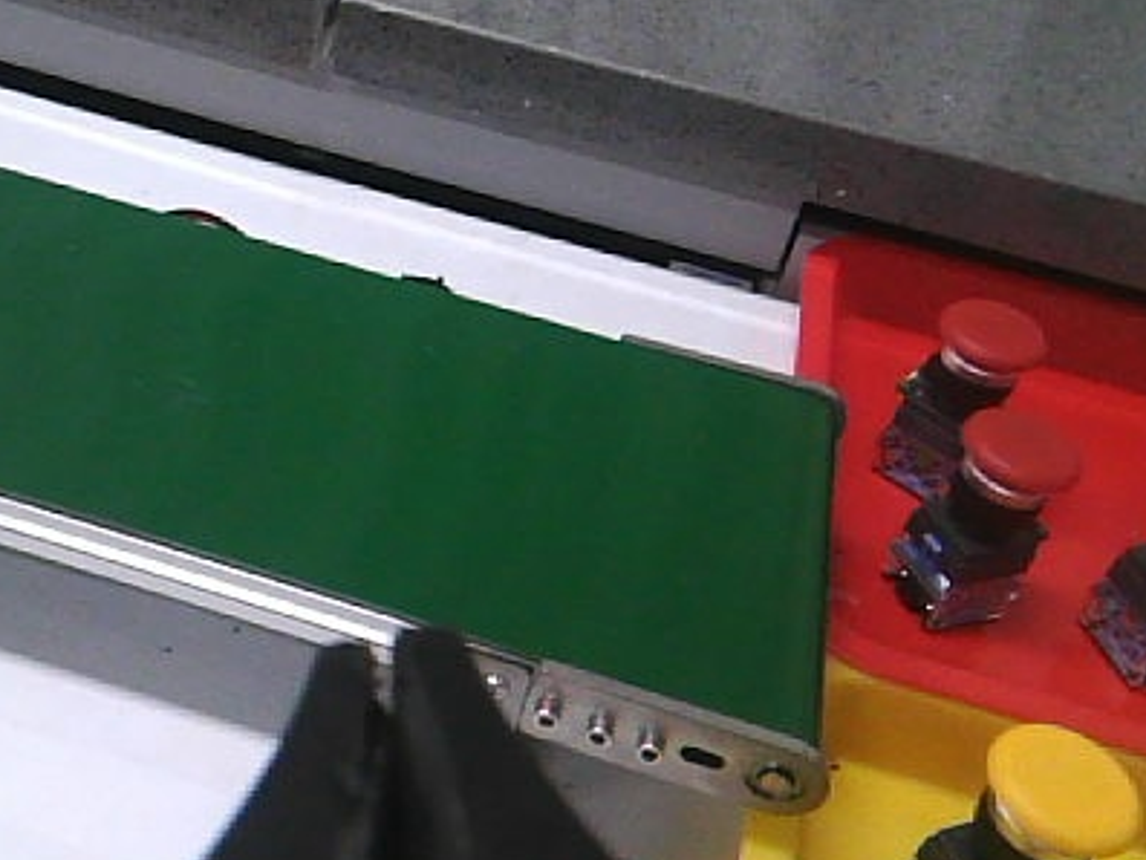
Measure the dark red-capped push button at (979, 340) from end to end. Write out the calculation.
Real size ≈ 3.5 cm
Edges: (942, 340), (1046, 340)
Size in the image = 1046 - 942 = 104 px
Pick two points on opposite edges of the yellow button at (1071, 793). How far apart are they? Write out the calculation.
Real size ≈ 3.6 cm
Edges: (991, 793), (1135, 793)
Size in the image = 1135 - 991 = 144 px
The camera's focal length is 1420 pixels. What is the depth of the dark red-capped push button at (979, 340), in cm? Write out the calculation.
Depth = focal length * real size / size in the image = 1420 * 3.5 / 104 = 47.8 cm
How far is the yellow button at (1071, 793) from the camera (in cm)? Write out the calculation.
Depth = focal length * real size / size in the image = 1420 * 3.6 / 144 = 35.5 cm
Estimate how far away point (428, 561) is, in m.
0.407
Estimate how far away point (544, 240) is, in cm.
66.5
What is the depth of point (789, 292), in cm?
66.1
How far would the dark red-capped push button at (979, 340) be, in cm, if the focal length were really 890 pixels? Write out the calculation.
Depth = focal length * real size / size in the image = 890 * 3.5 / 104 = 30.0 cm
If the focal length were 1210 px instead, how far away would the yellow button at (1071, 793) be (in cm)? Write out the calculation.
Depth = focal length * real size / size in the image = 1210 * 3.6 / 144 = 30.2 cm
